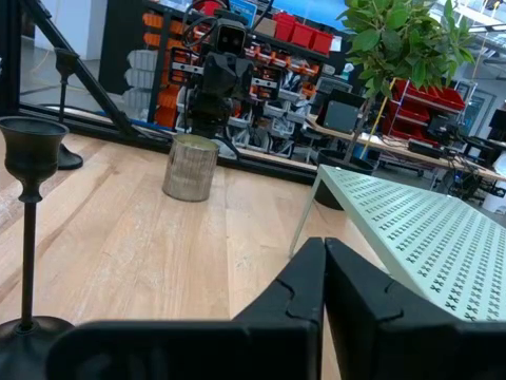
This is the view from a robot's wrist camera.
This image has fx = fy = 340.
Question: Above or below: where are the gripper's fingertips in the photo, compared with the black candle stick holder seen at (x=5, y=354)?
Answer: In the photo, the gripper's fingertips are above the black candle stick holder seen at (x=5, y=354).

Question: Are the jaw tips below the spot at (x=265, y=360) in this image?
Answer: No.

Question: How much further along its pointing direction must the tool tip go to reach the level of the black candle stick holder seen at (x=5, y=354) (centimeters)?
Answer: About 7.4 centimeters.

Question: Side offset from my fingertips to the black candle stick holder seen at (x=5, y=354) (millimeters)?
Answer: Best guess: 194 millimeters to the left.

